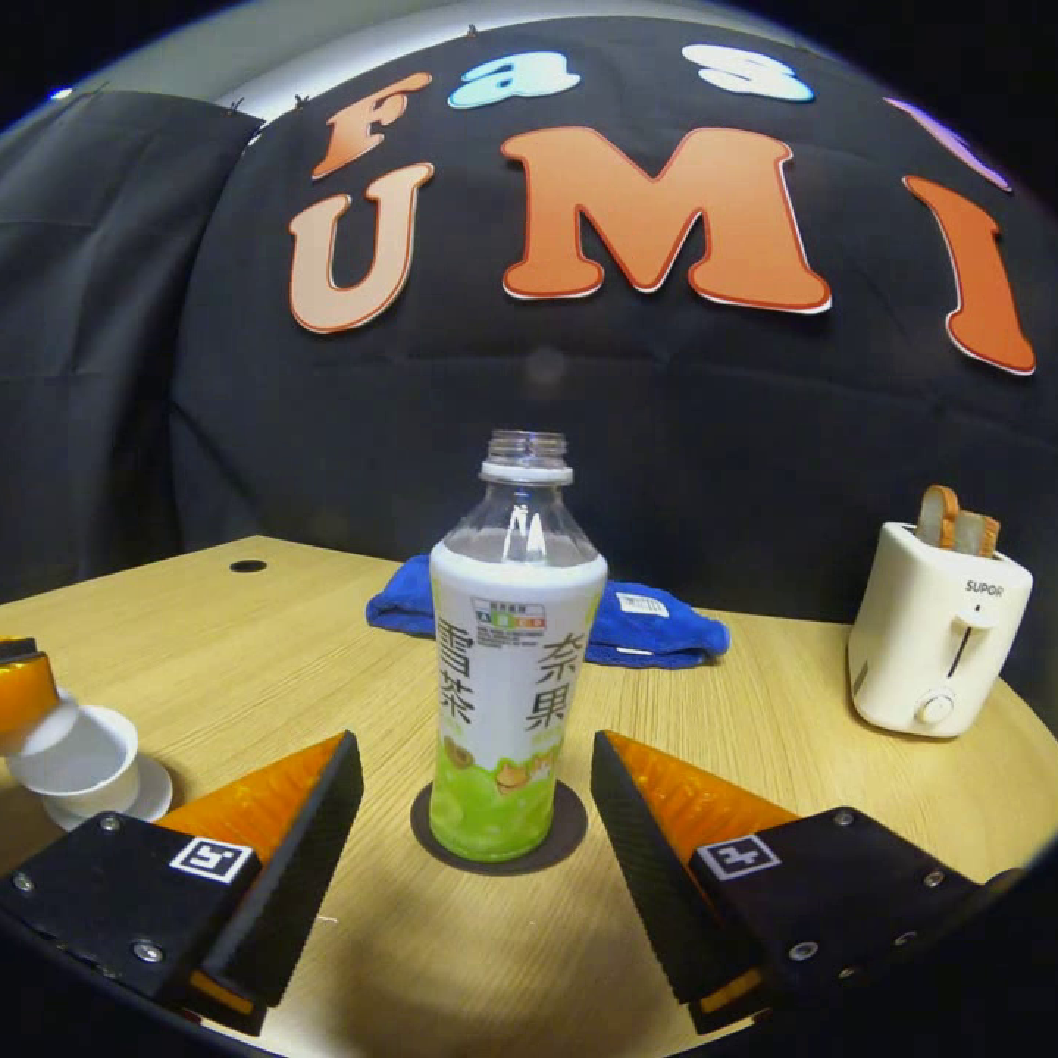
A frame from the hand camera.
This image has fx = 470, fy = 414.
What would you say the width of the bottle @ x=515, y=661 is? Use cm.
Around 4.4 centimetres

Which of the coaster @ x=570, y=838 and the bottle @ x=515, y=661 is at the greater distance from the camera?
The coaster

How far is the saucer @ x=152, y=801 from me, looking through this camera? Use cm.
Around 16.4 centimetres

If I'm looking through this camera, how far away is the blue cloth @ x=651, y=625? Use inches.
Around 15.0 inches

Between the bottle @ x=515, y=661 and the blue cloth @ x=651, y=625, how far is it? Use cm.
Around 29.6 centimetres

